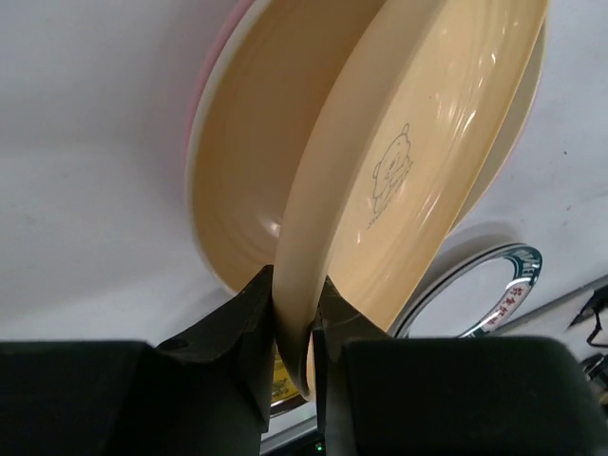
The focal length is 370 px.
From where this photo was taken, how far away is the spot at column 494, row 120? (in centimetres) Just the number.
20.9
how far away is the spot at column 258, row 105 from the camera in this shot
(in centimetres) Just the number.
15.4
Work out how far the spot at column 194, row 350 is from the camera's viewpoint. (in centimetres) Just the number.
6.9
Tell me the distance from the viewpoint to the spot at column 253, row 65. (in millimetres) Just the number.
145
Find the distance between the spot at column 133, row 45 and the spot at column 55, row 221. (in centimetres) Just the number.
8.6
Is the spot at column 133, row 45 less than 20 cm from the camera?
Yes
